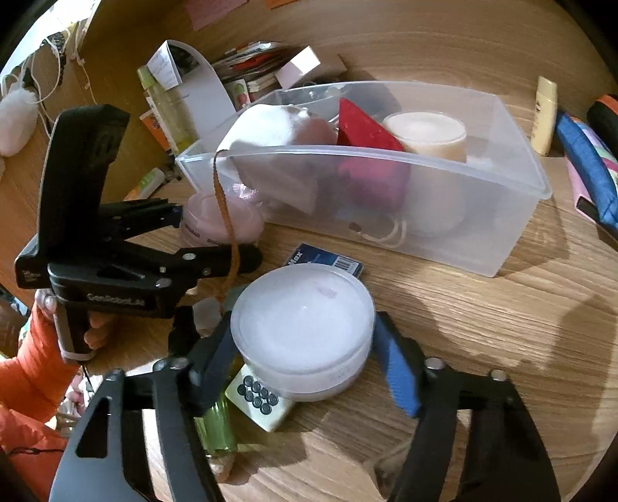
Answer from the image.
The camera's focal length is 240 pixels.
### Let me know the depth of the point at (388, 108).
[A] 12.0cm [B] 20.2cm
[B] 20.2cm

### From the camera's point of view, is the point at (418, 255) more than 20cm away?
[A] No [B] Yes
[A] No

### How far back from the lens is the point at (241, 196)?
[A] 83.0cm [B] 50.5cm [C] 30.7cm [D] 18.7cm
[D] 18.7cm

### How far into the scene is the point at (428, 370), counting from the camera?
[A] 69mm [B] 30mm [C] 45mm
[A] 69mm

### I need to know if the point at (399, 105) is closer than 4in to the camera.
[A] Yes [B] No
[B] No

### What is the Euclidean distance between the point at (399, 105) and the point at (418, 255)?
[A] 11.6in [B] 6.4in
[B] 6.4in

